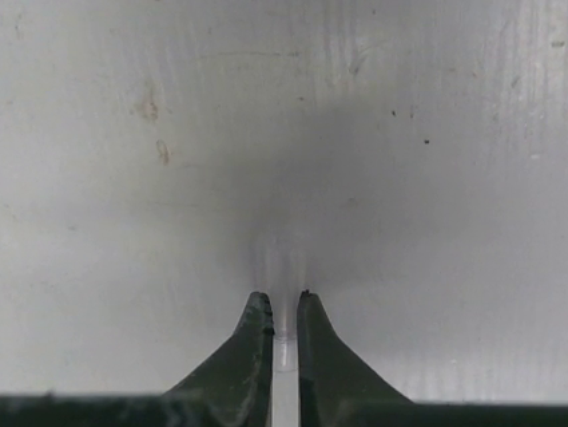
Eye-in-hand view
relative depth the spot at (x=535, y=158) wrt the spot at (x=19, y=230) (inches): -1.7
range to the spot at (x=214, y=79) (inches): 5.5
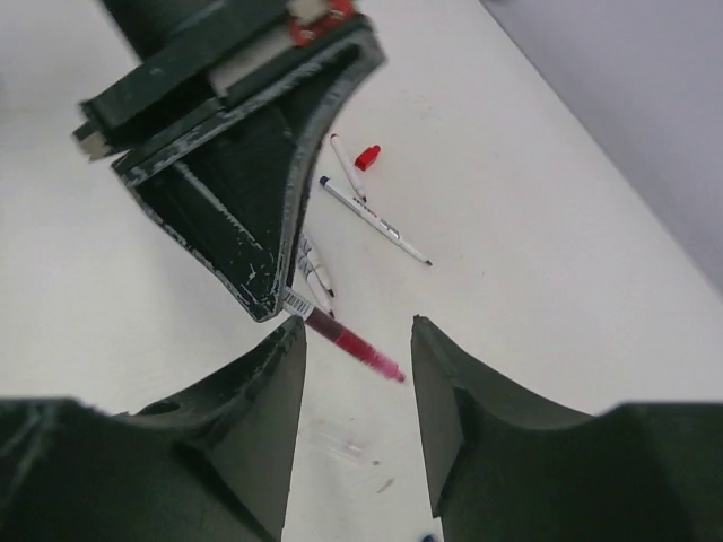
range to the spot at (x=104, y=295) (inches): 12.9
